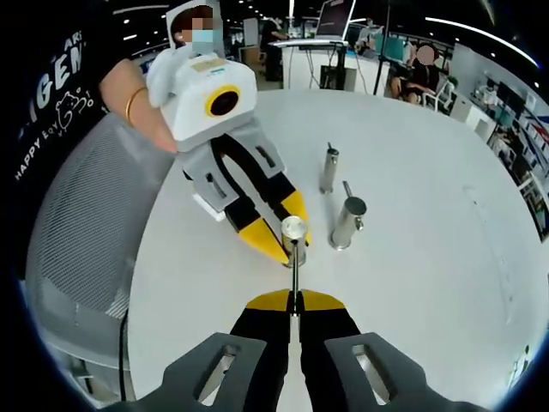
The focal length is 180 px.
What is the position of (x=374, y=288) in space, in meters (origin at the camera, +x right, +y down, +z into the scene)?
(0.091, 0.081, 0.158)

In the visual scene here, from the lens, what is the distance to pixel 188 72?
0.081 meters

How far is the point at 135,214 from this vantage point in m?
0.238

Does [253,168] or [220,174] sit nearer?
[220,174]

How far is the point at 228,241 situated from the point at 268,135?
0.711ft

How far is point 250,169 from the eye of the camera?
163 millimetres

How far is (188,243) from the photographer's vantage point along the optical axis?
19.5 centimetres

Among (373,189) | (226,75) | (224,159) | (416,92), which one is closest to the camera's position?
(226,75)

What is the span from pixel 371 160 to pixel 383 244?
0.496ft

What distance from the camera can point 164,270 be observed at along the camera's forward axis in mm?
173

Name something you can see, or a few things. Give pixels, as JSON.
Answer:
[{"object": "cotter pin", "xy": [294, 273]}]

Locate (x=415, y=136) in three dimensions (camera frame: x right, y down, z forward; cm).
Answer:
(31.6, -17.7, 33.3)

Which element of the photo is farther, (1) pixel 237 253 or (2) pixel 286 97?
(2) pixel 286 97

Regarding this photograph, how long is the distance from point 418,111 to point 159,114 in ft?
2.408

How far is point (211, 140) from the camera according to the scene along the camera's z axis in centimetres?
14.1

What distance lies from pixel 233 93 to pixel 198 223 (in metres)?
0.164

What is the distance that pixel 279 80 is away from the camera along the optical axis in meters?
2.892

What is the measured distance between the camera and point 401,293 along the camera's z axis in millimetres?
151
